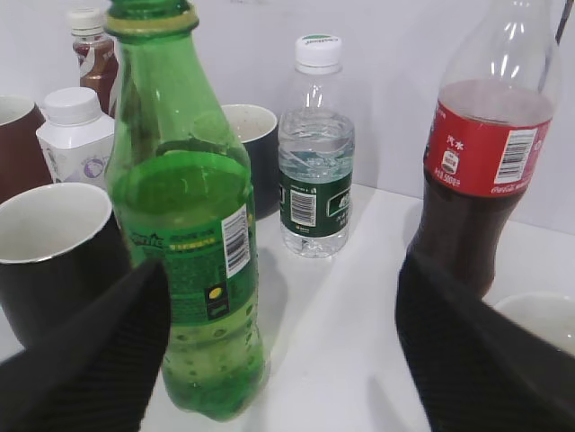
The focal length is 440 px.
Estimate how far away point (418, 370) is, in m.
0.104
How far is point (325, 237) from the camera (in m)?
0.348
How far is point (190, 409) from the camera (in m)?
0.244
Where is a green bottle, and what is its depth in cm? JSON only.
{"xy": [181, 189], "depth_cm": 16.2}
